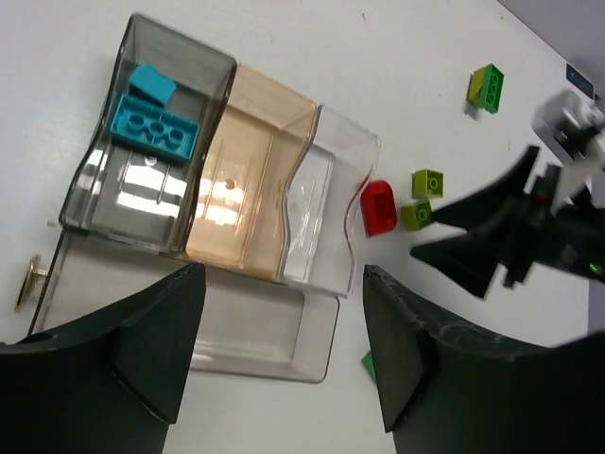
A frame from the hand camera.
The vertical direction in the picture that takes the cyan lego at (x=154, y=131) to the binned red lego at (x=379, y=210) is down.
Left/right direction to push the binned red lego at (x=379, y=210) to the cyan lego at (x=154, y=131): left.
